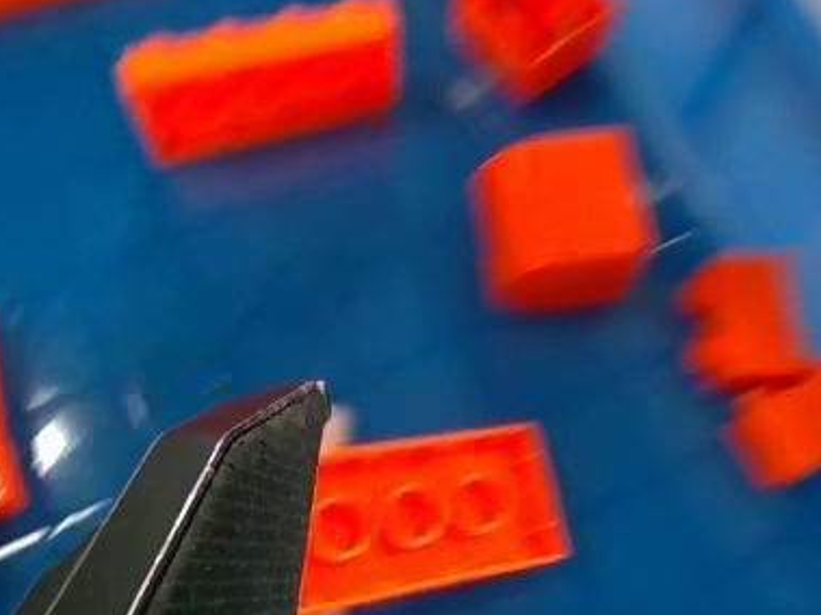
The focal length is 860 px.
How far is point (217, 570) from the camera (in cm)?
7.0
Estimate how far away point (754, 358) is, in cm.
20.4
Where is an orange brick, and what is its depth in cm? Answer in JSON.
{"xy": [228, 87], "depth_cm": 20.0}
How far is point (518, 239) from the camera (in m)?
0.192
